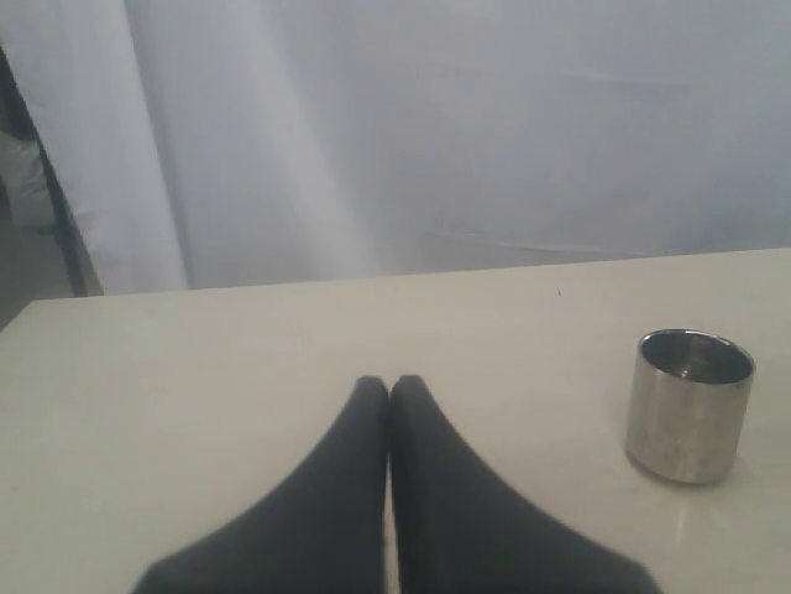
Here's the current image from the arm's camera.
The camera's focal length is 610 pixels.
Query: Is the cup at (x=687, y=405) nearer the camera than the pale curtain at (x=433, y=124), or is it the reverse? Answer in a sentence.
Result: Comparing the cup at (x=687, y=405) with the pale curtain at (x=433, y=124), the nearer to the camera is the cup.
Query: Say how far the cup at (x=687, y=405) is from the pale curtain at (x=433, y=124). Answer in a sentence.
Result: Between the cup at (x=687, y=405) and the pale curtain at (x=433, y=124), the distance is 0.547 m.
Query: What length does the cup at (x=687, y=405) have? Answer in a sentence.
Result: Taking its longest dimension, the cup at (x=687, y=405) measures about 0.108 m.
